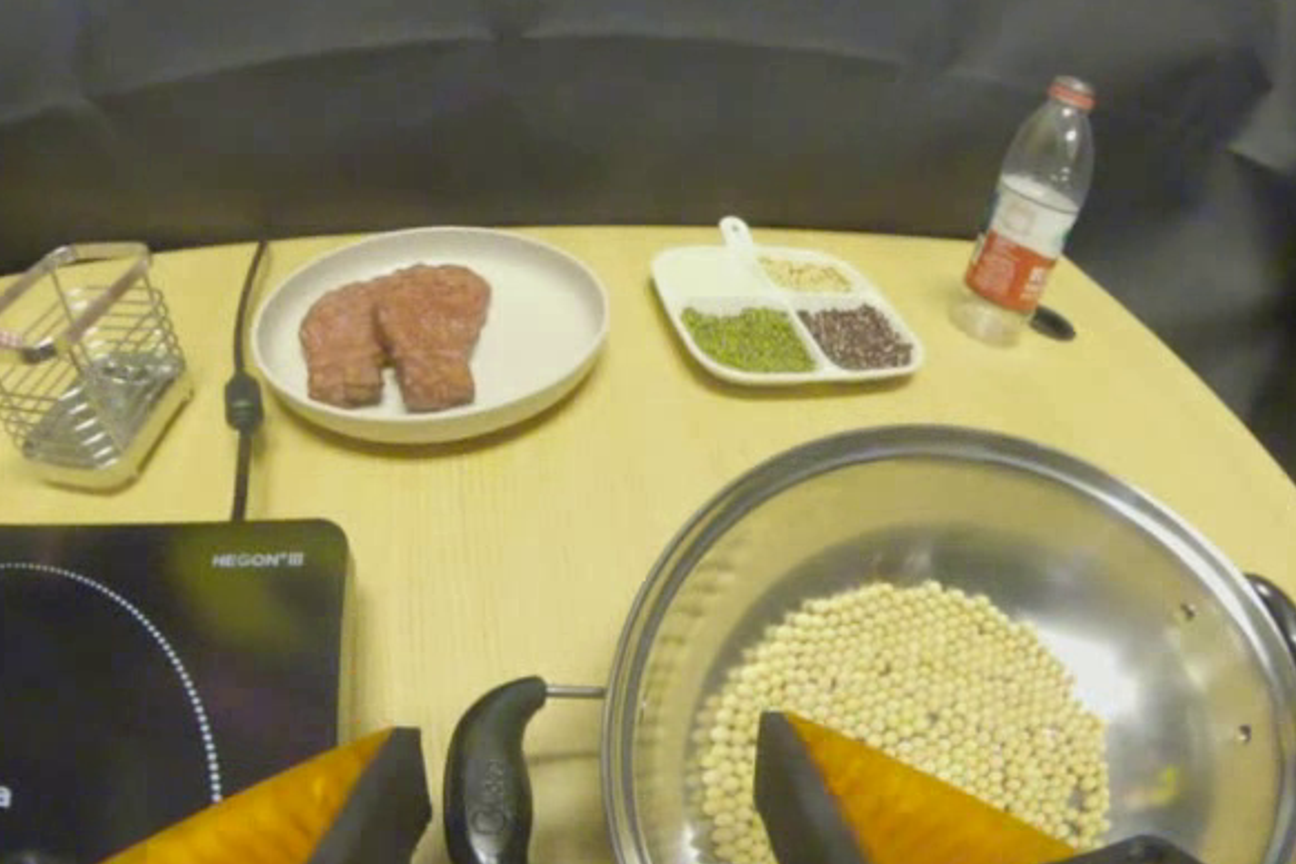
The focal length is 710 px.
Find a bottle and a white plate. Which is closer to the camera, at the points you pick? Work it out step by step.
Bottle: pixel (1045, 172), depth ~ 38.7 cm
White plate: pixel (540, 346), depth ~ 44.8 cm
Comparison: 38.7 < 44.8
Closer: bottle
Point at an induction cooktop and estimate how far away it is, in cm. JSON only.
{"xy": [54, 680], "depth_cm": 19.2}
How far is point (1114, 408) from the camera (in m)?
0.435
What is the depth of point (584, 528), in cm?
34.3
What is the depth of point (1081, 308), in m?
0.549
